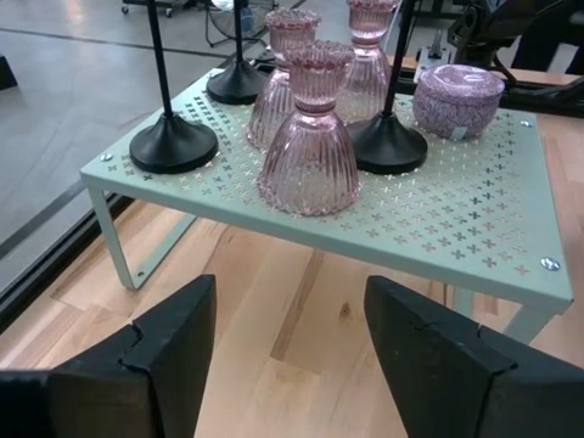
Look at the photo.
[request] Estimate how far the surface at (145, 413) lies from the rack near (472, 225) in the physical scene. [cm] Just the number.
[reply] 23.5
[request] Is it the rack near (472, 225) or the surface at (403, 278) that's closer to the camera?
[reply] rack near (472, 225)
[request] Answer this for the image: the surface at (337, 155) closer to the camera than the surface at (145, 413)?
[reply] no
[request] What distance separates the surface at (220, 209) from the camera, in cm? Just the number.
[reply] 25.5
[request] Does the surface at (495, 318) fall at a range of less than 67 centimetres from the camera?
[reply] yes
